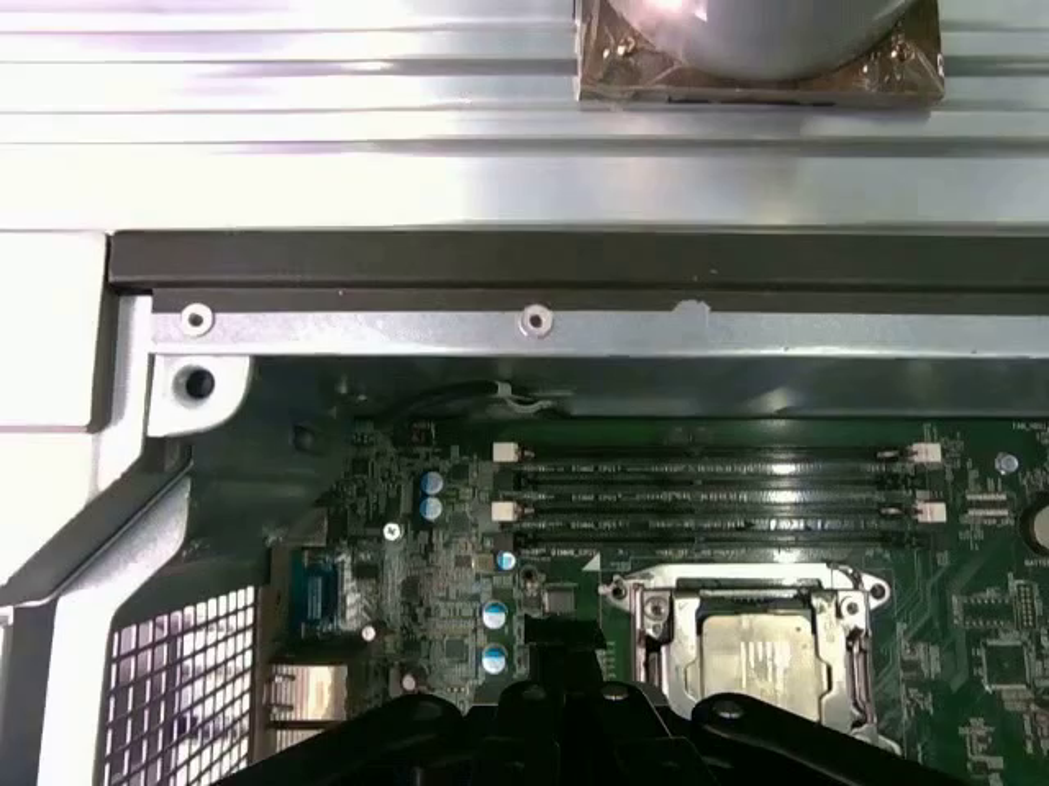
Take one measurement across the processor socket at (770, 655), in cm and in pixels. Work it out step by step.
Physical span ≈ 8.3 cm
Endpoints: (635, 655), (869, 655)
Apparent span = 869 − 635 = 234 px
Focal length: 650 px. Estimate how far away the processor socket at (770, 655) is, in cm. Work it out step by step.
Distance from the camera = focal length × physical span ÷ apparent span = 650 × 8.3 ÷ 234 = 23.1 cm
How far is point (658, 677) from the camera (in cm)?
22.7
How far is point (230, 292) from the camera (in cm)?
9.6
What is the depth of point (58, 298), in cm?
9.4
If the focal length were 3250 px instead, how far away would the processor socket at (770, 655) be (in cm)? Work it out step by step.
Distance from the camera = focal length × physical span ÷ apparent span = 3250 × 8.3 ÷ 234 = 115.3 cm
